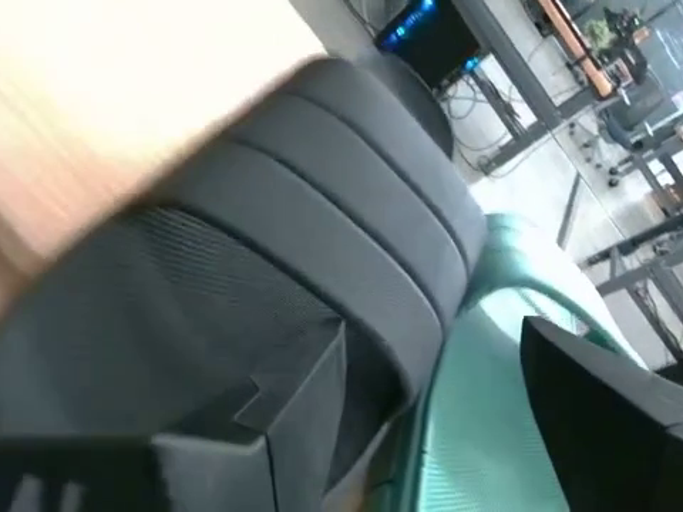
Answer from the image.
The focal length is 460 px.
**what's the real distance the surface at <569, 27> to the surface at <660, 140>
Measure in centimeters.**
The distance separating the surface at <569, 27> and the surface at <660, 140> is roughly 206.9 cm.

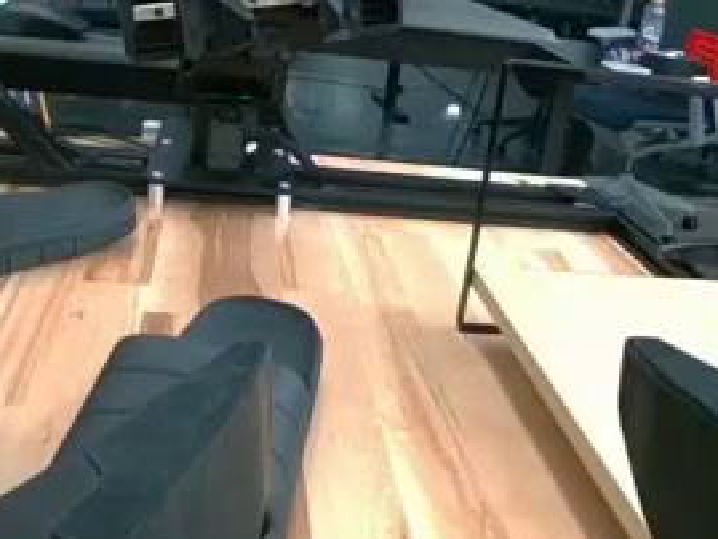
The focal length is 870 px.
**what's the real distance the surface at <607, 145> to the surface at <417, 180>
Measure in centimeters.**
The distance separating the surface at <607, 145> and the surface at <417, 180> is roughly 313.1 cm.

